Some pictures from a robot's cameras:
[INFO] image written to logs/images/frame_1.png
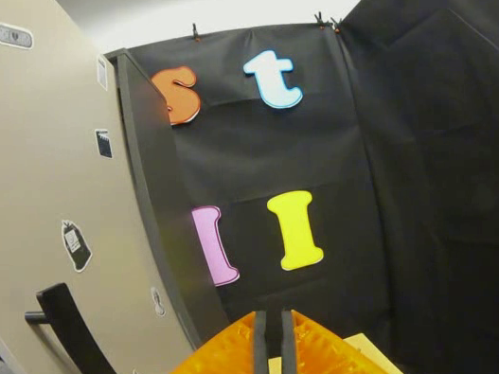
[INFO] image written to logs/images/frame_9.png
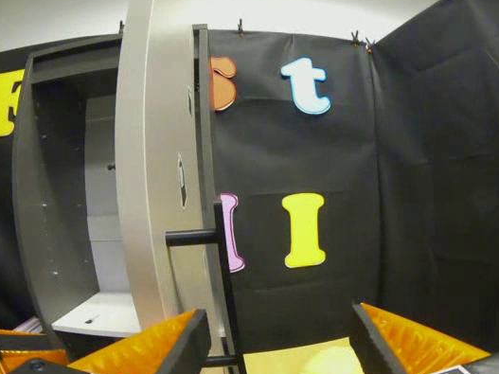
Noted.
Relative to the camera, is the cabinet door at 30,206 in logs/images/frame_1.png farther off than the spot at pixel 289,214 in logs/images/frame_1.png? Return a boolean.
false

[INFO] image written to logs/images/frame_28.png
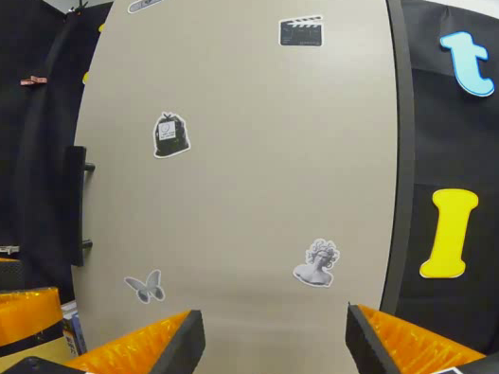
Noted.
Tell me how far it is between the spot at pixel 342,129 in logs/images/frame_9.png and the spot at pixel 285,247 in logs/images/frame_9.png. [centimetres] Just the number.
49.7

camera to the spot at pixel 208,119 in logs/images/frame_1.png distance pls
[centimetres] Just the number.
91.9

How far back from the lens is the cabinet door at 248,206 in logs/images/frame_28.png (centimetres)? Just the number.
28.8

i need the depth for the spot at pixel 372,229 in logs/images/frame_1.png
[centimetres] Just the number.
90.3

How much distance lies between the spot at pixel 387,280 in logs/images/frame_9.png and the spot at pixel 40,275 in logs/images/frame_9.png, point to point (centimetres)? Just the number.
100.9

